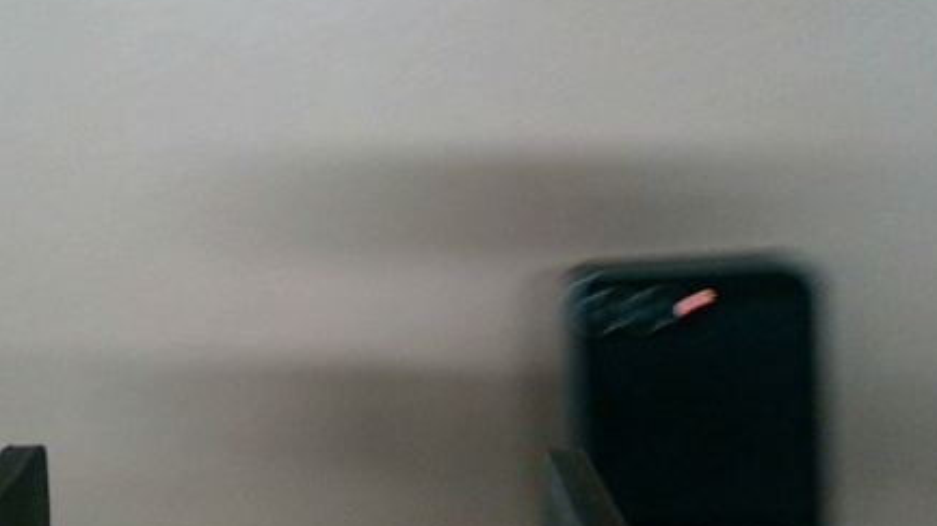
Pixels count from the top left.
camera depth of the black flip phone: 0.21 m
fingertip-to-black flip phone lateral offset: 0.10 m right
